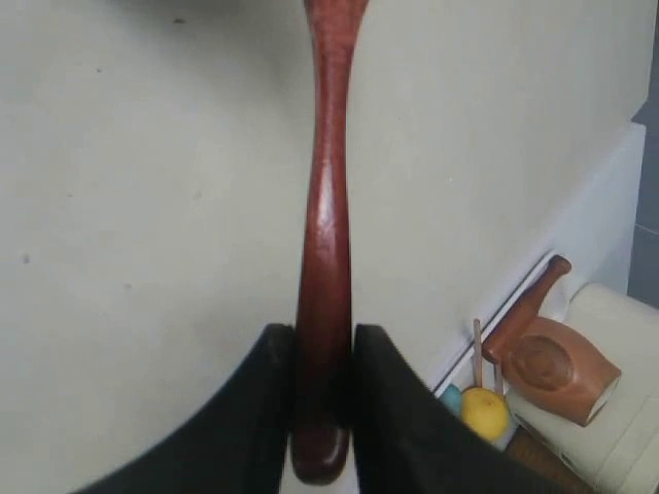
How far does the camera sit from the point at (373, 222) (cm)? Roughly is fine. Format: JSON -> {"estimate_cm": 36}
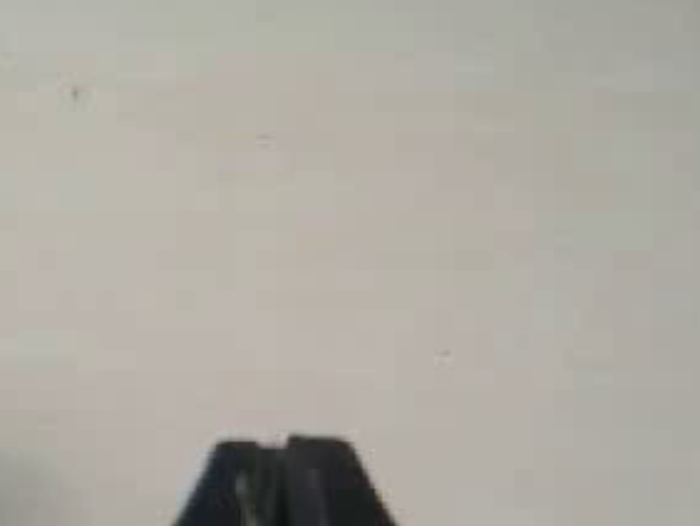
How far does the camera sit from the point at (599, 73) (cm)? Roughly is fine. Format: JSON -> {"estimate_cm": 56}
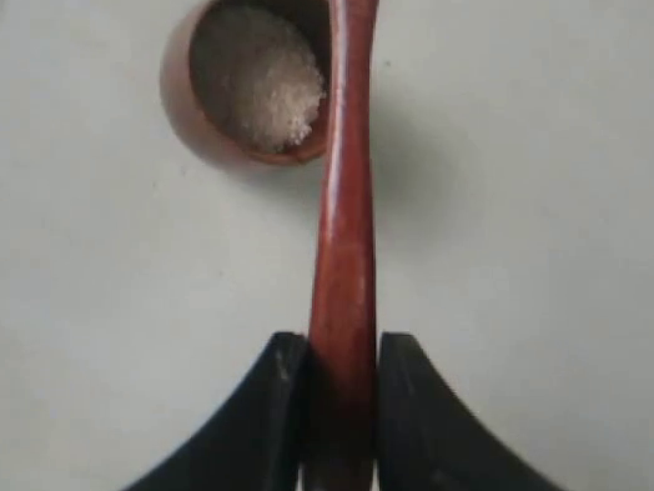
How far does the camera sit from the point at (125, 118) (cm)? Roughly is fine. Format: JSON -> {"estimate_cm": 27}
